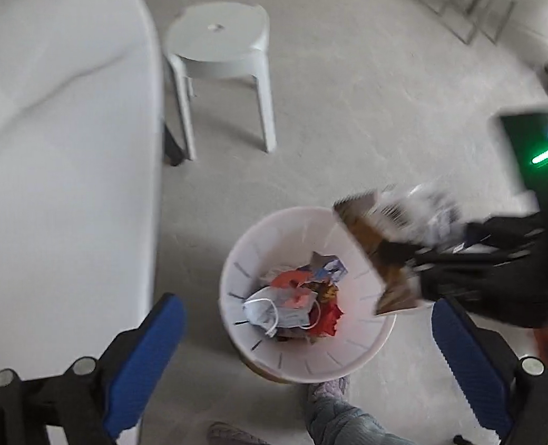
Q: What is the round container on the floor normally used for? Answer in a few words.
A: Holding rubbish
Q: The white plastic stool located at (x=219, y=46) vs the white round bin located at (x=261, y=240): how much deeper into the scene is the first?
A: about 201 mm
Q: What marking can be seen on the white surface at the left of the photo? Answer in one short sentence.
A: It has a grey, marble-like vein running across it.
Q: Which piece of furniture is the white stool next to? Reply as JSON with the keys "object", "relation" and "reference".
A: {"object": "white stool", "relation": "next to", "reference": "white table"}
